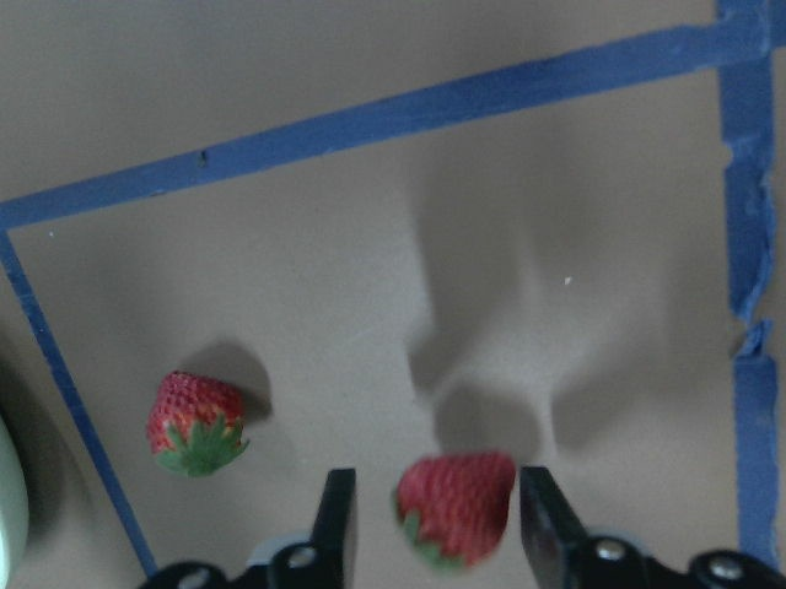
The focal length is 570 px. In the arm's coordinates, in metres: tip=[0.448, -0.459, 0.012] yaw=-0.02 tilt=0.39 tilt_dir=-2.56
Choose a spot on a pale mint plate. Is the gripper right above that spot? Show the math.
Pale mint plate: pixel (12, 481)
Going straight down, the gripper lands at: (437, 501)
Offset right in the image ~ -0.182 m
Offset up in the image ~ -0.038 m, ignoring height (the point only appears above the landing spot because of the viewpoint)
Image right, in the arm's axes = (cos(yaw), sin(yaw)) = (cos(-0.02), sin(-0.02)) = (1.000, -0.020)
Image up, in the arm's axes = (-sin(yaw), cos(yaw)) = (0.020, 1.000)
Move = offset right * image right + offset up * image up = -0.182 * (1.000, -0.020) + (-0.038) * (0.020, 1.000) = (-0.183, -0.034) m
New position = tip + move = (0.448, -0.459) + (-0.183, -0.034) = (0.265, -0.493) m
Distance to move = sqrt((-0.183)**2 + (-0.034)**2) = 0.186 m
Lined up (within 0.02 m)? 0.186 >= 0.02, so no
